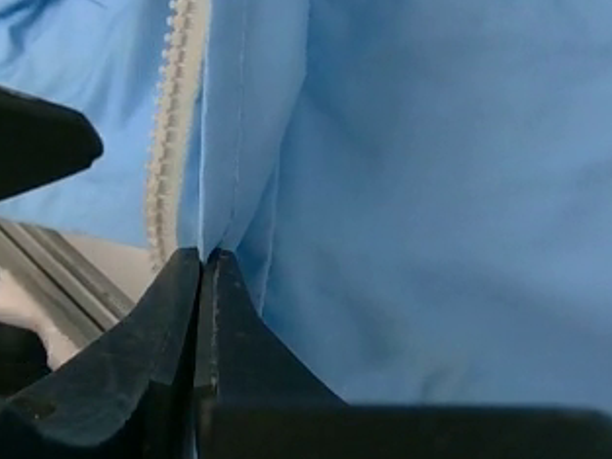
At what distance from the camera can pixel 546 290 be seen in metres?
0.222

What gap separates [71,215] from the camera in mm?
332

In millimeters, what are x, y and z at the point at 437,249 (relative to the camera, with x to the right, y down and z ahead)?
(39, 5, 236)

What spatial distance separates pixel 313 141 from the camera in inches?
9.78

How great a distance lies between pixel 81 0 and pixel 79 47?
0.021 meters

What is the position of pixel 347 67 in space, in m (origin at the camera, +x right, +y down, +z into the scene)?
(0.013, -0.051, 0.242)

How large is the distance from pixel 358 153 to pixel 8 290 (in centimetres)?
25.5

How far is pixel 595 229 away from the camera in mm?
213

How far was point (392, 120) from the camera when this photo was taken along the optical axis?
0.781ft

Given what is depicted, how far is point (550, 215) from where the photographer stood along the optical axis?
21.9cm

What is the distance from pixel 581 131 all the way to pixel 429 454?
0.195 metres

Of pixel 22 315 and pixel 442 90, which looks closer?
pixel 442 90

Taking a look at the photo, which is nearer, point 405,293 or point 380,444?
point 380,444

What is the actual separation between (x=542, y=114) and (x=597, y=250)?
0.130 ft

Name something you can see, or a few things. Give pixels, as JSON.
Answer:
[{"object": "zipper teeth", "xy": [180, 40]}]

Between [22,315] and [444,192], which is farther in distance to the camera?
[22,315]

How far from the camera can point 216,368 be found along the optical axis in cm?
8.9

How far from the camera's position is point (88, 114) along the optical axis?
32.9 centimetres
